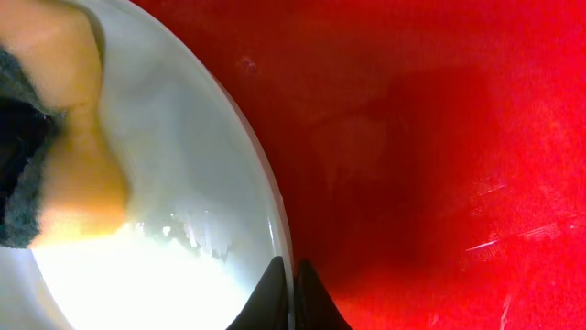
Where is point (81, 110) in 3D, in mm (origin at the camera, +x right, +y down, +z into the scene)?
(-84, -22, 119)

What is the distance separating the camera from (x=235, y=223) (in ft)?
0.353

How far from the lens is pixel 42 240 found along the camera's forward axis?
0.120 m

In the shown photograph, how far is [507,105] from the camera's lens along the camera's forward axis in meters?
0.074

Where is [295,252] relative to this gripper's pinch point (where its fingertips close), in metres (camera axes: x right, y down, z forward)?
(0.002, -0.004, 0.008)

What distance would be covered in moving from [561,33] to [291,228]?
8.8 centimetres

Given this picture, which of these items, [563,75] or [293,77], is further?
[293,77]

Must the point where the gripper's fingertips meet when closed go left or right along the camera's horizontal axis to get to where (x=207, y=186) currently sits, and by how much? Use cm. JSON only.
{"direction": "left", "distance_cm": 3.0}

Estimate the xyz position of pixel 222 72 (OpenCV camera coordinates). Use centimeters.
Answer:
(-2.3, -3.1, 10.3)

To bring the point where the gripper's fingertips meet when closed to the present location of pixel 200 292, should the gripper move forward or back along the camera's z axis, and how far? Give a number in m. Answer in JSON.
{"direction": "forward", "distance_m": 0.025}

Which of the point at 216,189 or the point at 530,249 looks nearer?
the point at 530,249

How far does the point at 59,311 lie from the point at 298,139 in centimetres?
16.3

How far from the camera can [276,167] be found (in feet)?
0.330

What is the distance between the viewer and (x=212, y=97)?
10.2 centimetres

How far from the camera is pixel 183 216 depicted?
0.116 m

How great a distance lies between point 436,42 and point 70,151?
0.444ft

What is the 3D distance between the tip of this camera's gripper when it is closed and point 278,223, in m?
0.016

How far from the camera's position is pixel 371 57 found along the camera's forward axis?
84 millimetres

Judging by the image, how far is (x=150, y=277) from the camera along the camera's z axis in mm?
128

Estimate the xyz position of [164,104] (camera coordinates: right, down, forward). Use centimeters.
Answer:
(-4.7, -2.2, 11.0)

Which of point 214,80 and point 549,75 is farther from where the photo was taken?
point 214,80

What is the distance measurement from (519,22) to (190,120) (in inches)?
3.92

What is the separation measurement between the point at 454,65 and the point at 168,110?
9.5 cm

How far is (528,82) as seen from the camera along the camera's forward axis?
0.072 metres

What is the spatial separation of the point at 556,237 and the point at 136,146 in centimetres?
13.9
